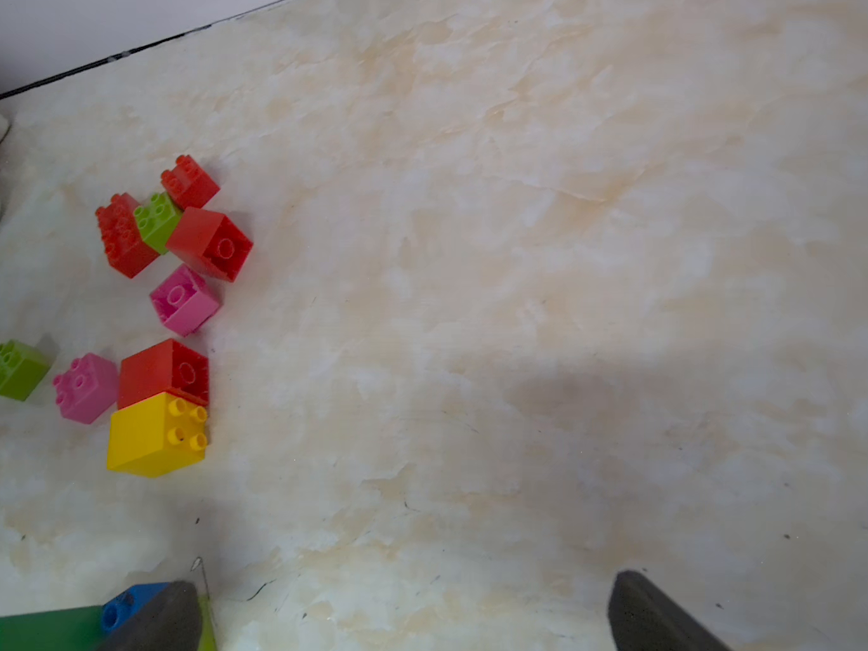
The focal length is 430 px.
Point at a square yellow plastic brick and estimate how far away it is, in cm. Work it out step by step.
Position in the image: (156, 438)
Edge pixels: (156, 477), (158, 394)
Size in the image = sqrt((158 - 156)^2 + (477 - 394)^2) = 83 px
Physical size: about 4.8 cm
Depth = focal length * physical size / size in the image = 430 * 4.8 / 83 = 24.9 cm
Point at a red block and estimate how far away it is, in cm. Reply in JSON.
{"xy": [169, 367], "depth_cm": 25.2}
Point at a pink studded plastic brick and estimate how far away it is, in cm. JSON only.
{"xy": [88, 385], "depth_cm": 28.4}
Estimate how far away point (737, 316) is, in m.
0.195
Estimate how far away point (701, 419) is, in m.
0.184
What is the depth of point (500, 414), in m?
0.212
